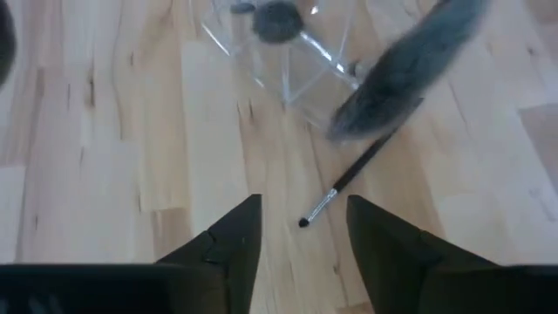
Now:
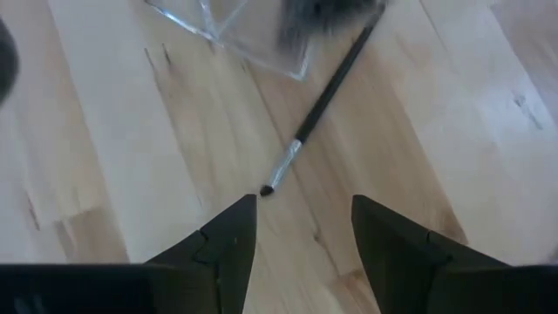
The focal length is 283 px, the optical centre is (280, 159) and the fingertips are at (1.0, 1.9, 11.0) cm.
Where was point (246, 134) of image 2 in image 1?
[296, 177]
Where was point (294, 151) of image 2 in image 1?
[330, 196]
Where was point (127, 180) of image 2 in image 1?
[205, 193]
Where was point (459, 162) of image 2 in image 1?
[469, 235]
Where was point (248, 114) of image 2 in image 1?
[301, 163]
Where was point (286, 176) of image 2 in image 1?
[320, 214]
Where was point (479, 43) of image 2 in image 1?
[503, 138]
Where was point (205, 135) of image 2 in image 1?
[266, 172]
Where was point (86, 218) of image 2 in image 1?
[172, 213]
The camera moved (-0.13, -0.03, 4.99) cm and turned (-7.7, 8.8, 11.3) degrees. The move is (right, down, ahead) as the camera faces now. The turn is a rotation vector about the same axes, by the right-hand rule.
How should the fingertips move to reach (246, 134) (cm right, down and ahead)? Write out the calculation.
Match in image 1: (296, 177)
Lens distortion: small
Corrected for the turn = (296, 177) rotated by (7.7, -8.8, -11.3) degrees = (252, 140)
Shift in x = 252 - 246 = 6 px, too small to triangulate
Depth by eye ~ 16.1 cm
Right of the camera = (x - centre x) * depth / focal length = (246 - 280) * 16.1 / 283 = -1.9 cm
Down from the camera = (y - centre y) * depth / focal length = (134 - 159) * 16.1 / 283 = -1.4 cm
Offset = (right, down, depth) - fingertips = (-1.9, -1.4, 16.1) - (1.0, 1.9, 11.0) = (-2.9, -3.3, 5.1) cm
Between the fingers? no
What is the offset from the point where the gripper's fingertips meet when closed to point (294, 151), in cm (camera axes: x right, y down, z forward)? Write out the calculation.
Match in image 1: (330, 196)
Lens distortion: small
Corrected for the turn = (330, 196) rotated by (7.7, -8.8, -11.3) degrees = (288, 152)
Shift in x = 288 - 294 = -6 px, too small to triangulate
Depth by eye ~ 16.1 cm
Right of the camera = (x - centre x) * depth / focal length = (294 - 280) * 16.1 / 283 = 0.8 cm
Down from the camera = (y - centre y) * depth / focal length = (151 - 159) * 16.1 / 283 = -0.5 cm
Offset = (right, down, depth) - fingertips = (0.8, -0.5, 16.1) - (1.0, 1.9, 11.0) = (-0.2, -2.4, 5.1) cm
Between the fingers? no
